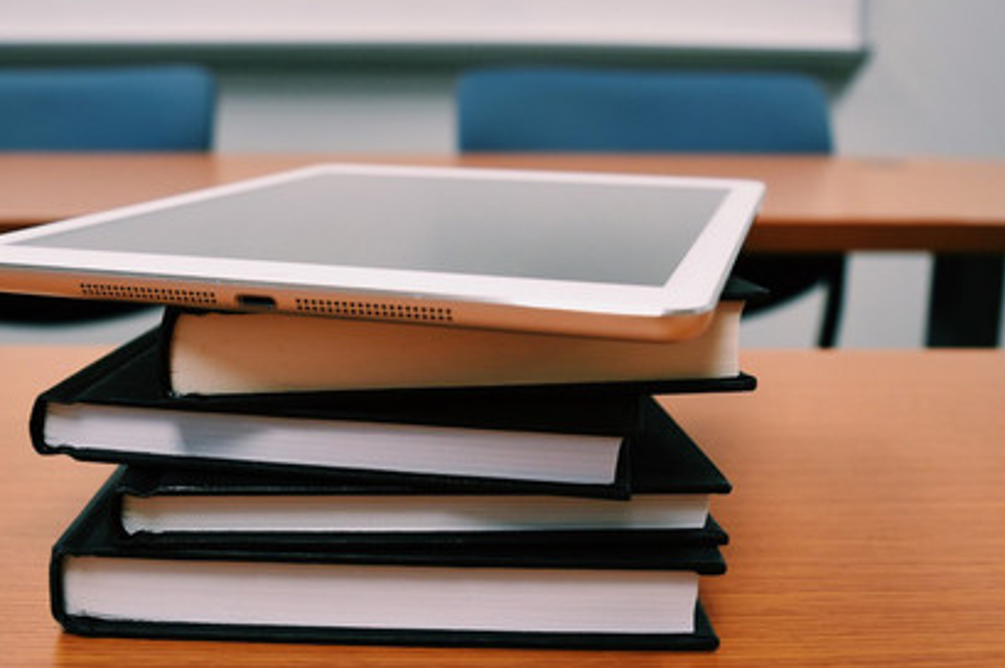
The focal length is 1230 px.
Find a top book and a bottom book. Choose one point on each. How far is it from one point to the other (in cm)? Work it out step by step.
Top book: at (426, 354), depth ~ 26.9 cm
Bottom book: at (384, 590), depth ~ 26.9 cm
Gap in the image plane ~ 5.2 cm
Depth gap = 26.9 - 26.9 = 0.0 cm
Straight-line distance = sqrt(gap in the image plane**2 + depth gap**2) = sqrt(5.2**2 + 0.0**2) = 5.2 cm
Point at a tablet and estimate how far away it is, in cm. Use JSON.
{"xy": [401, 246], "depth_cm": 27.5}
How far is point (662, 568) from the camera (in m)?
0.260
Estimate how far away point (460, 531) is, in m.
0.270
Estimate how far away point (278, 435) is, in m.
0.271
